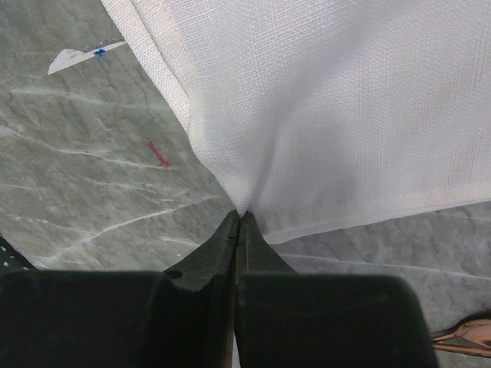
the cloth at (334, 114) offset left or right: Right 4 cm
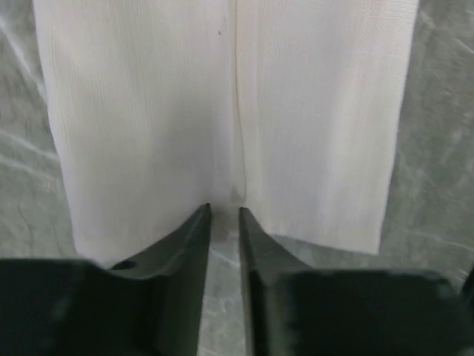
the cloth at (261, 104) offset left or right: Right 2 cm
